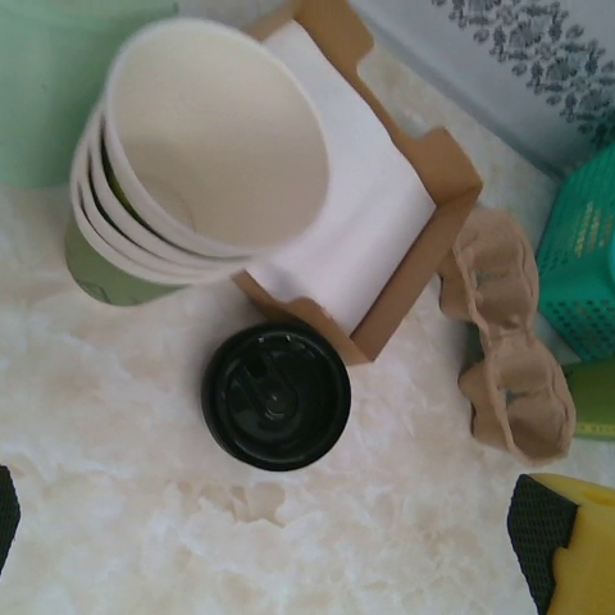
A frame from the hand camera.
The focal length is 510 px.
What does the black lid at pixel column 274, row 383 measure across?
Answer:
9.2 cm
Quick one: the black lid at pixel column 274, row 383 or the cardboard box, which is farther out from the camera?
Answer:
the cardboard box
